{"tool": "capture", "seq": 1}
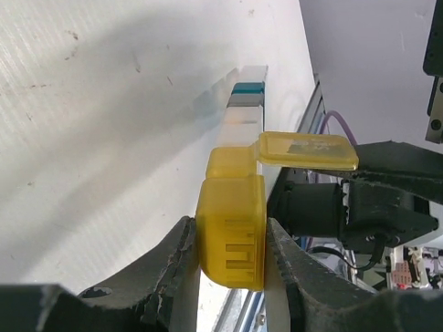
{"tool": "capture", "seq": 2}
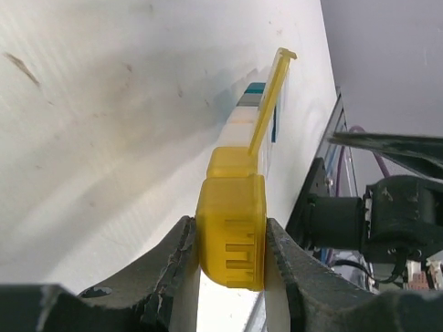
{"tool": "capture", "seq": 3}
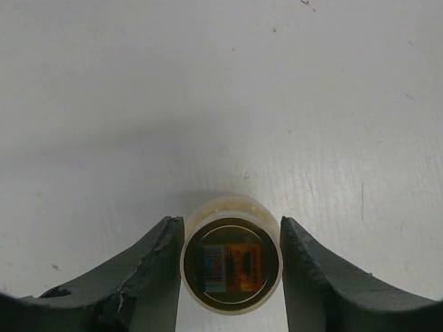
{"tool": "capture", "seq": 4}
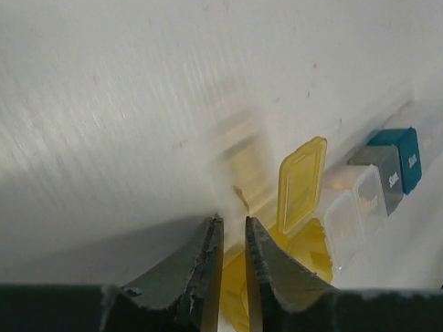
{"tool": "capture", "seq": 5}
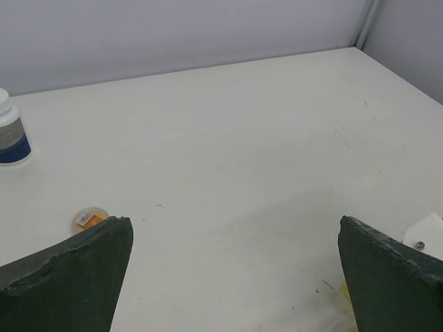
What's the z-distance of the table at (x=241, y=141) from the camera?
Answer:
54.5 centimetres
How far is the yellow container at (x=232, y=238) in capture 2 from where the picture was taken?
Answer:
12.2 centimetres
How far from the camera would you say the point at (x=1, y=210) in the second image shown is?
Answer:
12.7 centimetres
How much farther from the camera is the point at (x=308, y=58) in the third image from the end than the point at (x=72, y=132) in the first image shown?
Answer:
7.0 centimetres
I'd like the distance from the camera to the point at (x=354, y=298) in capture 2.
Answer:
6.5 centimetres
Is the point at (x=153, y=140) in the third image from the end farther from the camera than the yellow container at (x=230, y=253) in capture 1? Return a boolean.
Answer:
true
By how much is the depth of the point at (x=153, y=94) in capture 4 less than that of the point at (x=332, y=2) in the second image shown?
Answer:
42.8 centimetres
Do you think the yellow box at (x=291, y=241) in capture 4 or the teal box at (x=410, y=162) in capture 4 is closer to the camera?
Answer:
the yellow box
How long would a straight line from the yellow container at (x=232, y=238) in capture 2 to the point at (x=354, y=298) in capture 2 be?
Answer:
6.1 centimetres
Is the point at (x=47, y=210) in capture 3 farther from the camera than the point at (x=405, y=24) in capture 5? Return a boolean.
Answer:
false
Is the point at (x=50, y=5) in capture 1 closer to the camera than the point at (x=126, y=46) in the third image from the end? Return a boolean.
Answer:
true
